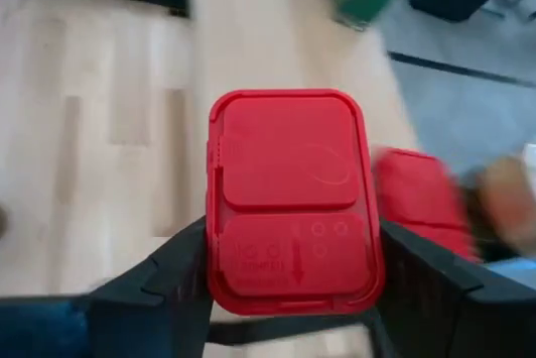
### Can the hand, opened 8.8 cm, get around the red-lidded rectangular spice tin?
Yes

### Along the viewing direction, how far away is the red-lidded rectangular spice tin? Use a full sentence.
The estimated depth of the red-lidded rectangular spice tin from the camera is 8.5 cm.

